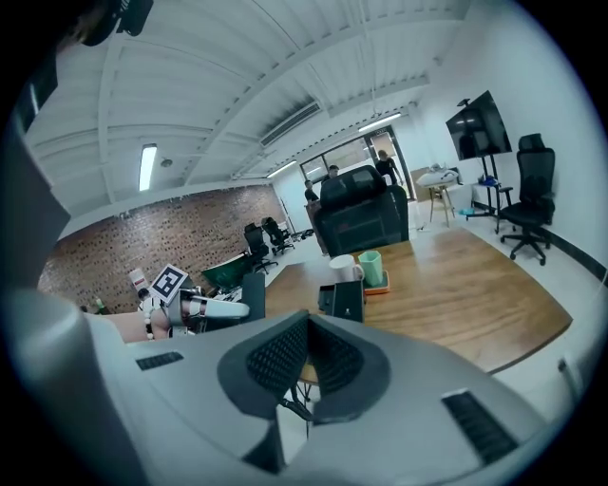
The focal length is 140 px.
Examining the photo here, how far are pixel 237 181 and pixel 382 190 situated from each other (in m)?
4.359

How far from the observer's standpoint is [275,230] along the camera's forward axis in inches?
144.89

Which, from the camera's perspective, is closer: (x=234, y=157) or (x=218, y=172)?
(x=234, y=157)

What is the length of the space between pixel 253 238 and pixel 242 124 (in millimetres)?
2277

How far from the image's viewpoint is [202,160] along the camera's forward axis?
2.197m

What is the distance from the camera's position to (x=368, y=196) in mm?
671

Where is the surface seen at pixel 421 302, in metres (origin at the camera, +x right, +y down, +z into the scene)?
(0.280, 0.149, 0.279)

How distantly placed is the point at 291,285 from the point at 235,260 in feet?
8.862

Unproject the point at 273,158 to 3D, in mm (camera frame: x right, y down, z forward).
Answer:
(-981, -2440, 3832)

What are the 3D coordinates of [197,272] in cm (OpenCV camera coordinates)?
(-233.0, 67.2, 259.0)

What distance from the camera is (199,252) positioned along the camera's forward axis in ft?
9.003

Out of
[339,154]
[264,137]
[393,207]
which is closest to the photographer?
[393,207]

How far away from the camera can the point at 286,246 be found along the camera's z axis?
3.977 metres

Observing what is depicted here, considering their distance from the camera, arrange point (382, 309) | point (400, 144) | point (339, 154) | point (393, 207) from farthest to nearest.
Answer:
point (339, 154) > point (400, 144) > point (393, 207) > point (382, 309)

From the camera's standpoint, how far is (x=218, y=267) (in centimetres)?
262.0

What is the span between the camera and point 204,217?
9.766 ft

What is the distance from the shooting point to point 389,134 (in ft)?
10.029

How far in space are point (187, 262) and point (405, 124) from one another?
606.9 cm

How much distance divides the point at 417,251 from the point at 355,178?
44.0 centimetres

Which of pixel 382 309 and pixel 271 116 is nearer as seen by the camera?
pixel 382 309

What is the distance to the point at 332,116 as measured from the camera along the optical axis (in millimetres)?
2315

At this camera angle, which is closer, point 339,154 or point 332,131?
point 332,131

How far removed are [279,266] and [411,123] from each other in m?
4.766
